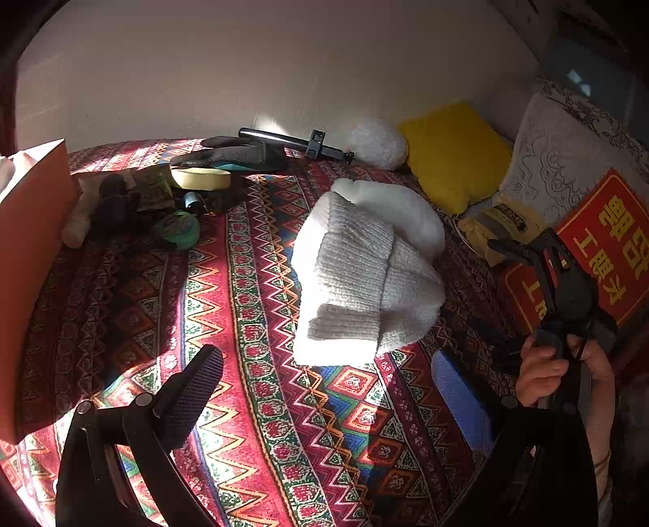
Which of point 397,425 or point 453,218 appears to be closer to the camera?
point 397,425

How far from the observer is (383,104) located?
2.100ft

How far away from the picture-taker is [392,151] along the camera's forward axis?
66.6 cm

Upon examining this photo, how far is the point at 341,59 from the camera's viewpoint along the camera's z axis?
50.0cm

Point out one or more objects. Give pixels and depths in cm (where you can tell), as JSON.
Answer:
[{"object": "white knit hat", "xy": [356, 284]}, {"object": "patterned blanket", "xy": [259, 389], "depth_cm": 19.8}, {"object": "orange container", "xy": [29, 260]}]

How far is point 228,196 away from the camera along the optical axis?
362 mm

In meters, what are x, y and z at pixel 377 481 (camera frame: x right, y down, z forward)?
(0.049, 0.189, 0.167)

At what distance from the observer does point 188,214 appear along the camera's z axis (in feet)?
0.923

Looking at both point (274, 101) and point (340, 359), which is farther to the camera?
point (274, 101)

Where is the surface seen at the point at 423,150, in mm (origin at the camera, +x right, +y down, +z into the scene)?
(316, -393, 680)

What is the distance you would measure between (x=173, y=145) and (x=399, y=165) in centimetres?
64.7

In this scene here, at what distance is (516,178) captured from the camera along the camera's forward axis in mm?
572

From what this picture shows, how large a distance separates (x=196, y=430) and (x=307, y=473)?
0.321 ft

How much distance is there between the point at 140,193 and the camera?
0.278 meters

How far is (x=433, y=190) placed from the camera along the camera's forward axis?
2.240 feet

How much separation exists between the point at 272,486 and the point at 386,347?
175 mm

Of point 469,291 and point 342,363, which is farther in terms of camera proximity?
point 469,291

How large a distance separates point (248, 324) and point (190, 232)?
0.451 feet
